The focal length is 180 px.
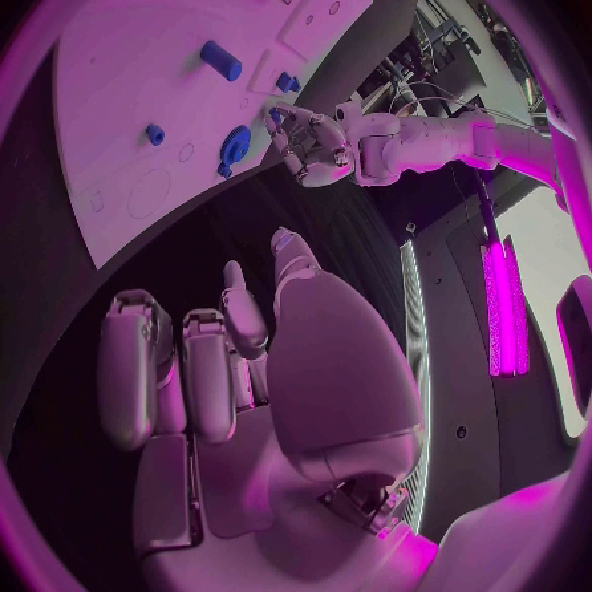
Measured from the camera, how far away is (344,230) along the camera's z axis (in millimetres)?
1501

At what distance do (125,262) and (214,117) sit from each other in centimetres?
22.3

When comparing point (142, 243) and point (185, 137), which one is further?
point (142, 243)

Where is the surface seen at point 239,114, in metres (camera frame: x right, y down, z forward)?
(-0.081, -0.220, 0.209)

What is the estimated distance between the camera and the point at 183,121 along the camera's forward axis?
138 millimetres

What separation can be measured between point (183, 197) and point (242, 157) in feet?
0.381

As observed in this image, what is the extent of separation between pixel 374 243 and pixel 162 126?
224.2 centimetres

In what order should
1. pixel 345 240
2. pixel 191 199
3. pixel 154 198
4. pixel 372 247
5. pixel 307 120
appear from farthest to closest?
pixel 372 247 → pixel 345 240 → pixel 191 199 → pixel 307 120 → pixel 154 198

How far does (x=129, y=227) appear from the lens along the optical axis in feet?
0.552

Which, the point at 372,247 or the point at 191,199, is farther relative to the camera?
the point at 372,247

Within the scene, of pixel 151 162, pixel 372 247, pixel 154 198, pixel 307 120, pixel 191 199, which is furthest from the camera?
pixel 372 247

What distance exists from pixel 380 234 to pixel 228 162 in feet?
8.244

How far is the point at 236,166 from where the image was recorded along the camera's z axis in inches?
12.89

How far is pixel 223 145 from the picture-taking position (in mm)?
231

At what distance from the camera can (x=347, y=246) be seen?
4.763 ft

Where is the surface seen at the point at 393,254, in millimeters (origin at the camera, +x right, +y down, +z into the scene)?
(1548, -530, 2587)

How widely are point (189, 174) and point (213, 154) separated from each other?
4.6 centimetres

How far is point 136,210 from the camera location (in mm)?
162

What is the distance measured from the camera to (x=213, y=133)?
19.5cm

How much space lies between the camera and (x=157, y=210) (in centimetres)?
20.3

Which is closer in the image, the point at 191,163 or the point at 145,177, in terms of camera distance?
the point at 145,177

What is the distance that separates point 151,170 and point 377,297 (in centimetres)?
181.3

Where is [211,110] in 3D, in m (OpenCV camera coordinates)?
(-0.100, -0.184, 0.160)
